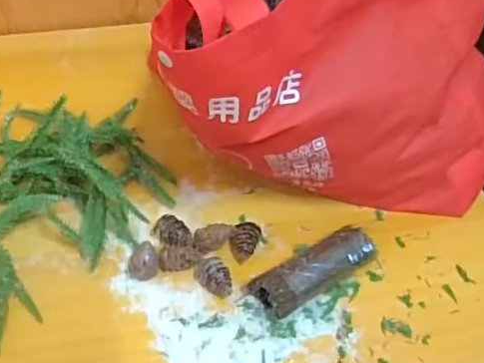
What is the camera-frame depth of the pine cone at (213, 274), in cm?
45.7
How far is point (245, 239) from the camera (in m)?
0.472
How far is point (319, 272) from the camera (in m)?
0.448
